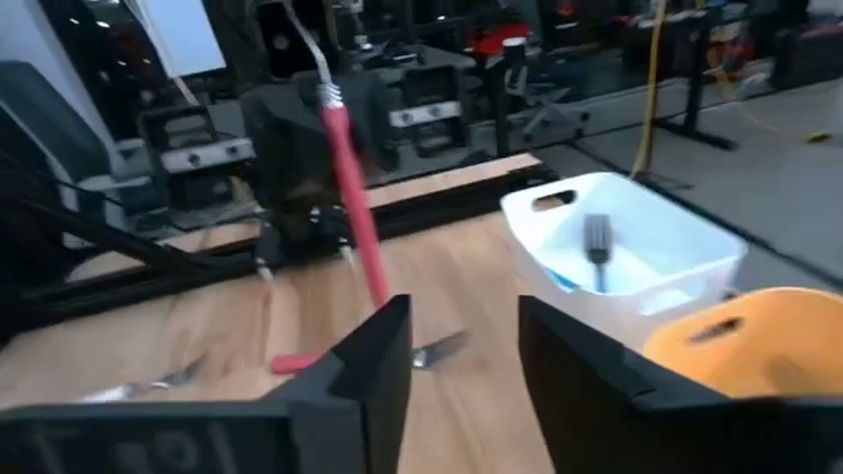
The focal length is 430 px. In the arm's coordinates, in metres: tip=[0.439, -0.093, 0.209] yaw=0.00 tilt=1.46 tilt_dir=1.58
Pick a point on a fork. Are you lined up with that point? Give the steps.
Fork: at (598, 240)
Where the gripper would land if it went straight down: below the image
Error right in the image: about 0.156 m
Error up in the image: about 0.335 m
Image right, in the arm's axes = (cos(yaw), sin(yaw)) = (cos(0.00), sin(0.00)) = (1.000, 0.000)
Image up, in the arm's axes = (-sin(yaw), cos(yaw)) = (0.000, 1.000)
Move = error right * image right + error up * image up = 0.156 * (1.000, 0.000) + 0.335 * (0.000, 1.000) = (0.156, 0.335) m
Target = tip + move = (0.439, -0.093) + (0.156, 0.335) = (0.595, 0.242) m
Distance to move = sqrt(0.156^2 + 0.335^2) = 0.370 m
Lined up (within 0.02 m)? 0.370 >= 0.02, so no
